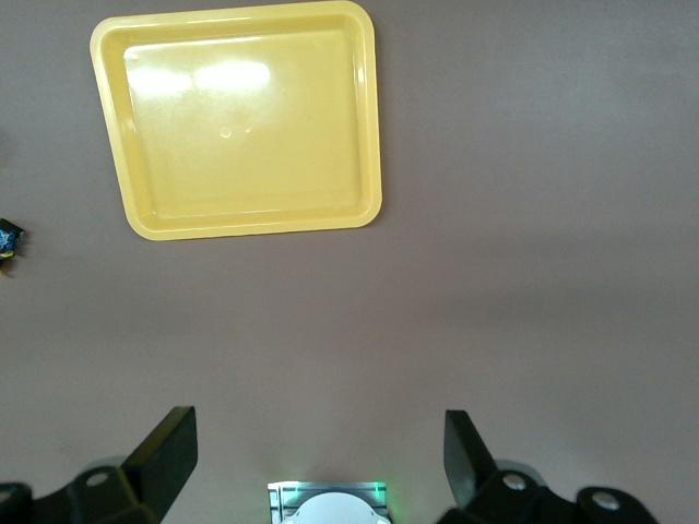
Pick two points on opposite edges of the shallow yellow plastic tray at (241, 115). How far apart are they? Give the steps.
Real span ≈ 33.0 cm
Edge pixels: (108, 130), (375, 111)
Span in the image = √((375 − 108)² + (130 − 111)²) = 268 px
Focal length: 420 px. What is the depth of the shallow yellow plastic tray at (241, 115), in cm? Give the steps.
Distance from the camera = focal length × real span ÷ span in the image = 420 × 33.0 ÷ 268 = 51.7 cm
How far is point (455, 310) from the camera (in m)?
0.615
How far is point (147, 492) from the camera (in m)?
0.114
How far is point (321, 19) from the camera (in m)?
0.495
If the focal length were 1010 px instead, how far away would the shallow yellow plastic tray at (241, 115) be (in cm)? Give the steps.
Distance from the camera = focal length × real span ÷ span in the image = 1010 × 33.0 ÷ 268 = 124.4 cm
